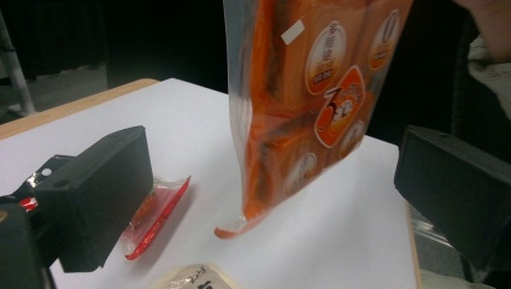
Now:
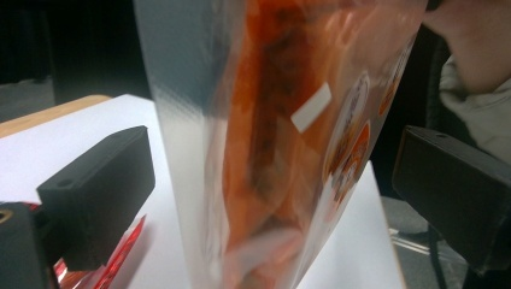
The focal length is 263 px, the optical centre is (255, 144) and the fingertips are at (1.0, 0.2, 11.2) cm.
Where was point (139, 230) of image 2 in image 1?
[185, 187]
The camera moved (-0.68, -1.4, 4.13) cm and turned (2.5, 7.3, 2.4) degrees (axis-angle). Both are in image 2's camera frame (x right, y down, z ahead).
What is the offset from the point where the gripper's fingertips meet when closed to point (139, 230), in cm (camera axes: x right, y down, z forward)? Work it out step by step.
Match in image 1: (185, 187)
Lens distortion: small
With the camera's turn undone = (185, 187) rotated by (-2.5, -7.3, -2.4) degrees = (149, 205)
Parallax in y = 205 − 230 = -25 px
Pixels from centre = 205 − 144 = 61 px
Depth = (focal length × move down − pixels from centre × move ahead) / parallax = (263 × (-1.4) − 61 × 4.13) / (-25) = (-368.2 − 251.93) / (-25) = -620.13 / (-25) = 24.8 cm
Right of the camera ≈ -11.1 cm
Down from the camera ≈ 8.2 cm
From the fingertips = (right, down, depth) − fingertips = (-11.1, 8.2, 24.8) − (1.0, 0.2, 11.2) = (-12.1, 8.0, 13.6) cm
Would closing now pinch that exact spot? no
